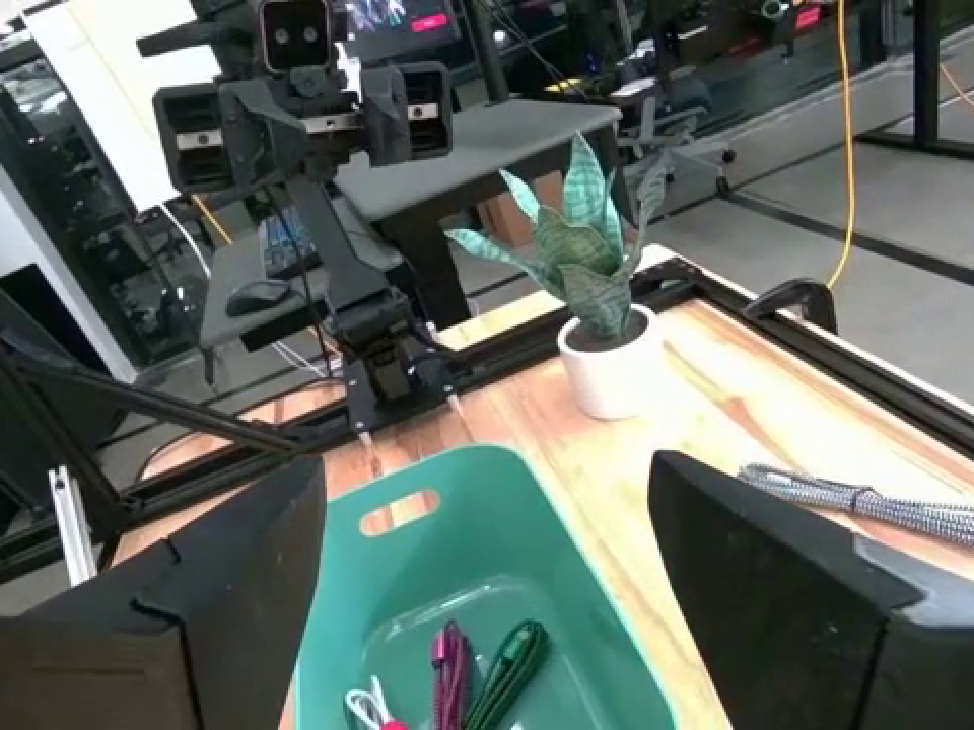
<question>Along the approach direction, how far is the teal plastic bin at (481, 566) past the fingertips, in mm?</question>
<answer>313</answer>
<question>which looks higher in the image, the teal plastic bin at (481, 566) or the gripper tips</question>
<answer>the gripper tips</answer>
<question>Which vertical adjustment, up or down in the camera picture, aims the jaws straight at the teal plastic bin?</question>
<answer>down</answer>
